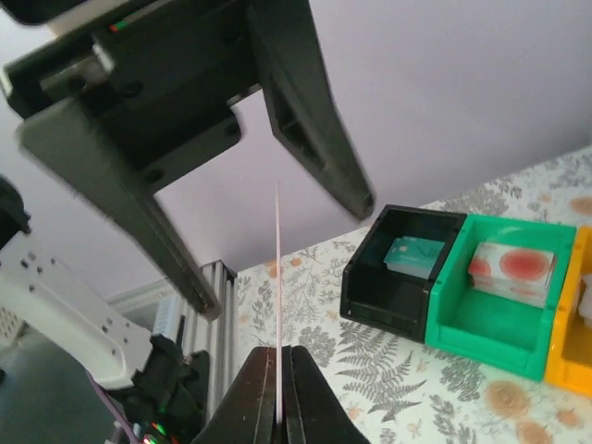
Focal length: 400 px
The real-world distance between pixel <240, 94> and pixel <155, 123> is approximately 0.039 meters.
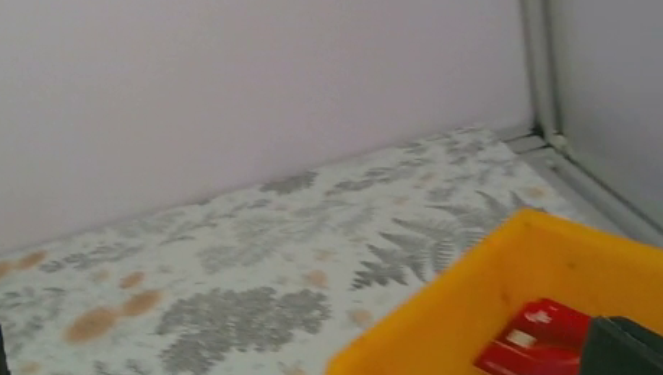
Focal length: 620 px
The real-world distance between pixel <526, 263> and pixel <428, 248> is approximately 0.133 meters.
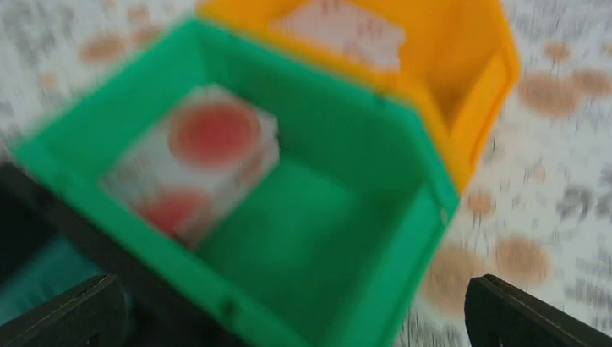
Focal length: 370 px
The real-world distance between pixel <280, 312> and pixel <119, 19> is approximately 0.307 meters.
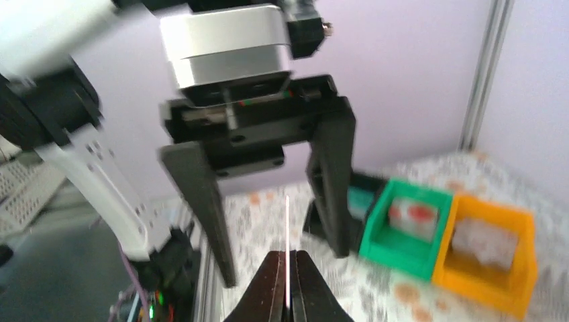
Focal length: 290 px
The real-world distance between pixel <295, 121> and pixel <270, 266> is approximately 0.094 meters.
